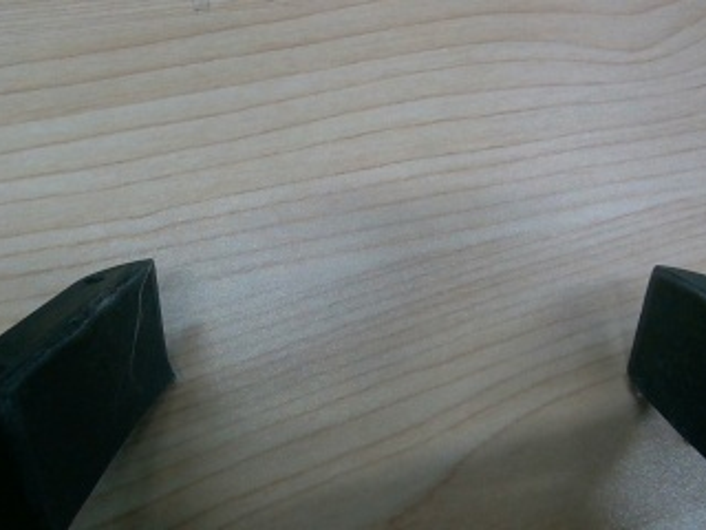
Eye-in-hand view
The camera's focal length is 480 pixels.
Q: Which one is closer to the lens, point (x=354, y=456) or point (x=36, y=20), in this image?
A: Point (x=354, y=456).
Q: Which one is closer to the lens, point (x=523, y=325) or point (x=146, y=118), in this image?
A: Point (x=523, y=325).
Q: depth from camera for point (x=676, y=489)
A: ~9.2 centimetres.
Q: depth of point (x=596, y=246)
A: ~11.0 centimetres.
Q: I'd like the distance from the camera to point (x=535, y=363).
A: ~10.1 centimetres.
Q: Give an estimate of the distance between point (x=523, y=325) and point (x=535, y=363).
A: ~0.8 centimetres.
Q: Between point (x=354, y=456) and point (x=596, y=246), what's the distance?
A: ~7.2 centimetres.
